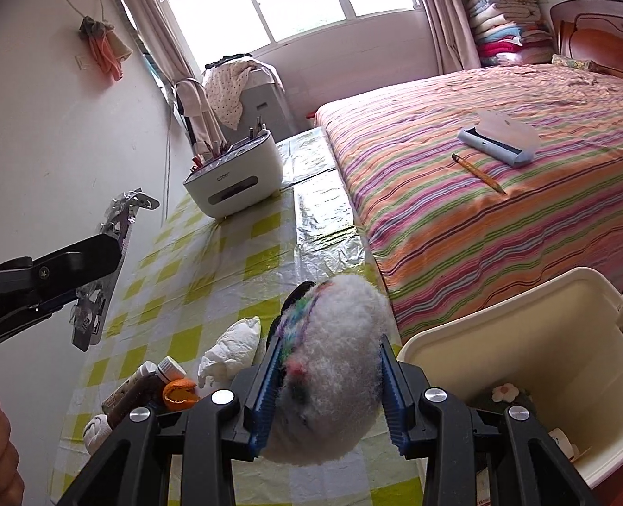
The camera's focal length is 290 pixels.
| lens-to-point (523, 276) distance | 32.2 centimetres. |
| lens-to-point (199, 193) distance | 54.7 centimetres. |
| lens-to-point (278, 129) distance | 208.7 centimetres. |
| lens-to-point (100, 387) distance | 32.6 centimetres. |
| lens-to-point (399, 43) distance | 211.4 centimetres. |
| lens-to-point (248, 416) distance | 7.3 centimetres. |
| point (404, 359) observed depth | 19.3 centimetres. |
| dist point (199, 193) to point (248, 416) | 54.6 centimetres. |
